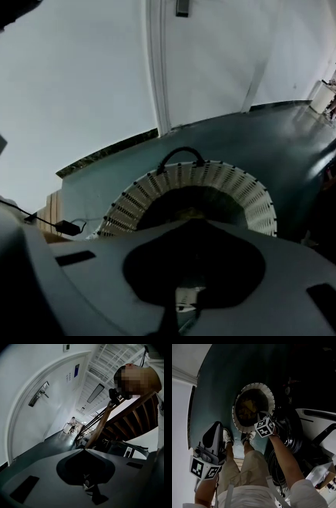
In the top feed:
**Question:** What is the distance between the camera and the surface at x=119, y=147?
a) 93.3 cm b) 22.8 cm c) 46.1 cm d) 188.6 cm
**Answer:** a

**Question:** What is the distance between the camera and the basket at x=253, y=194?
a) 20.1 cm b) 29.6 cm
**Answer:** b

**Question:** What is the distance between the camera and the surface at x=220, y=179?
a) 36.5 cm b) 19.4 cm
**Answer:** a

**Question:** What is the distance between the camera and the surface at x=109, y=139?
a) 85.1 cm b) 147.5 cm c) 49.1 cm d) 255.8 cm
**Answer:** a

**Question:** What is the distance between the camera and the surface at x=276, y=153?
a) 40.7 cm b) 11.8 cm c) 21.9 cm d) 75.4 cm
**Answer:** d

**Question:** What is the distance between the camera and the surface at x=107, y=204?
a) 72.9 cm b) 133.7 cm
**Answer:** a

